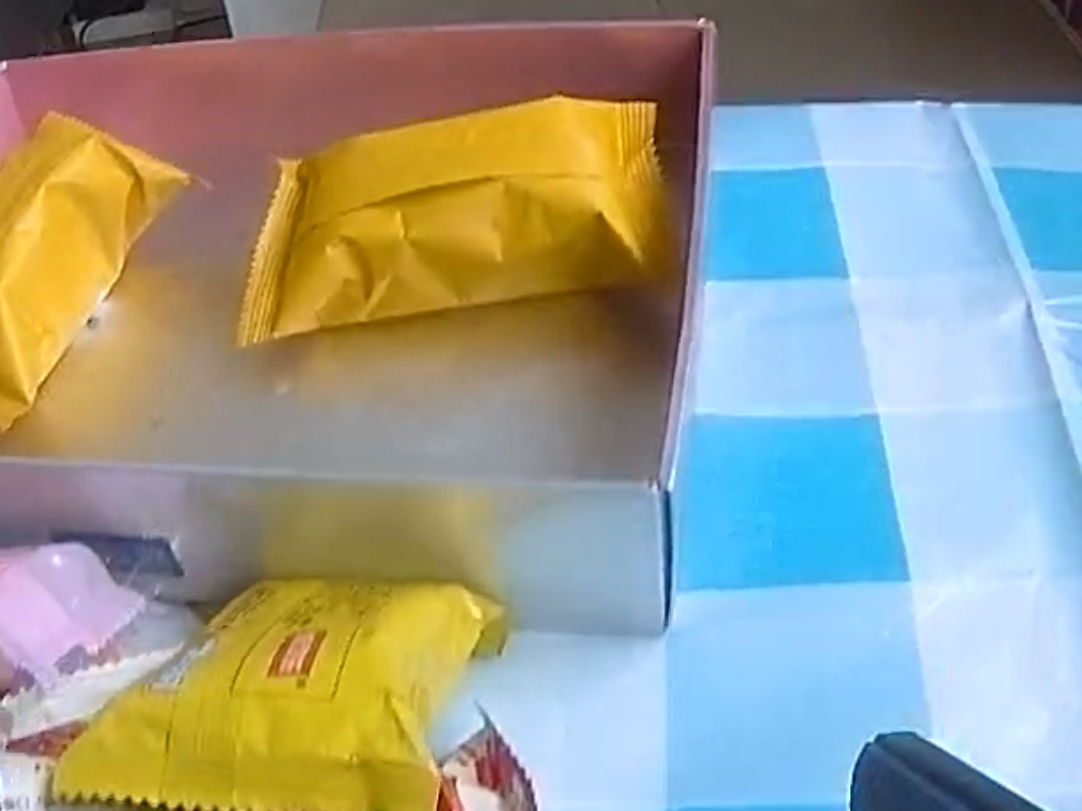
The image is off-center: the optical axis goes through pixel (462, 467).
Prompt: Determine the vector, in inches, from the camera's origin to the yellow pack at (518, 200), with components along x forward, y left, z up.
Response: (13.1, -0.9, 2.5)

